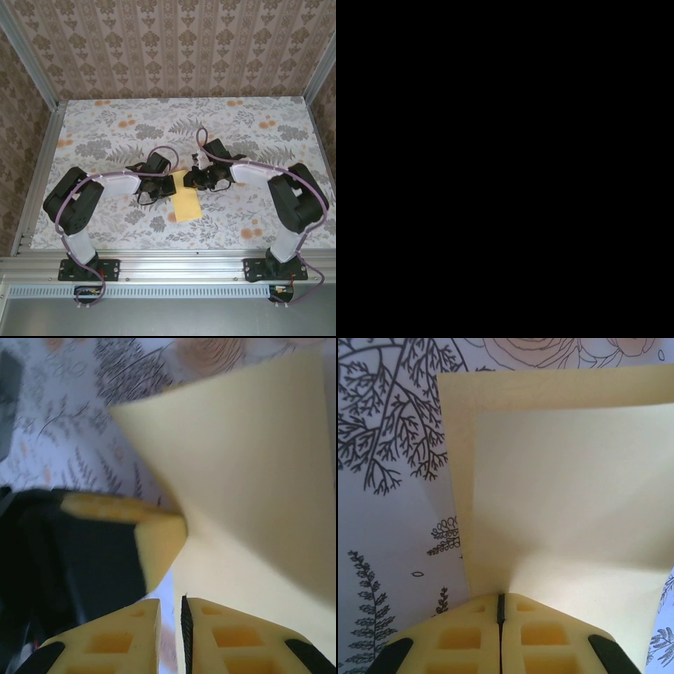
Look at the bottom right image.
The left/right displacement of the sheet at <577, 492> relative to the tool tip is one inch to the right.
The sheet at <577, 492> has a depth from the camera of four inches.
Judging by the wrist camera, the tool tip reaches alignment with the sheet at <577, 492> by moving up.
